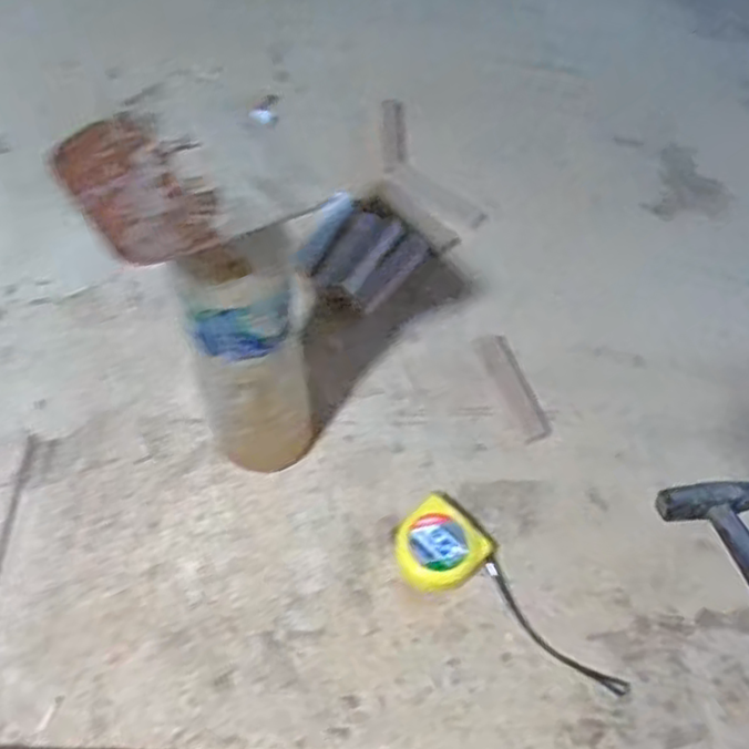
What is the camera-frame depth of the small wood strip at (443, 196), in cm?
85.5
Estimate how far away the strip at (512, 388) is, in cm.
72.4
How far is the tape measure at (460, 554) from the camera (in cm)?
59.9
